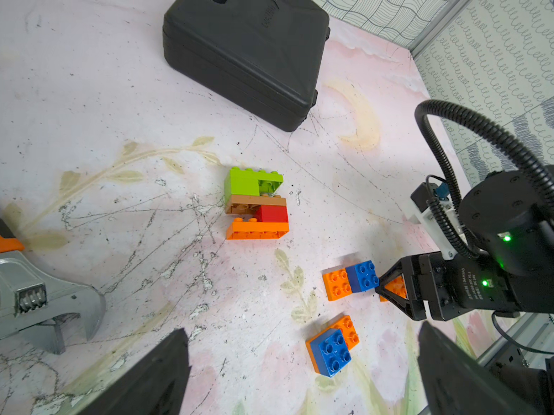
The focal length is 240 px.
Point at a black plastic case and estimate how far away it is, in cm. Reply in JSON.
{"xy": [246, 55], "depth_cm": 28.4}
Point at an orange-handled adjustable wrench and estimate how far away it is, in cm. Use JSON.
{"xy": [42, 305], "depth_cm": 17.3}
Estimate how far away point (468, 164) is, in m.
0.680
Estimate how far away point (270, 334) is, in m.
0.253
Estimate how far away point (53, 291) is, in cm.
17.7
